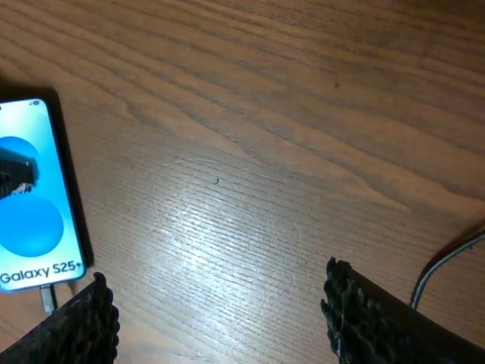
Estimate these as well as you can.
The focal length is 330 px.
Operator: sideways move needed to align with the phone? In centimetres, please. Round it.
Robot: left 16
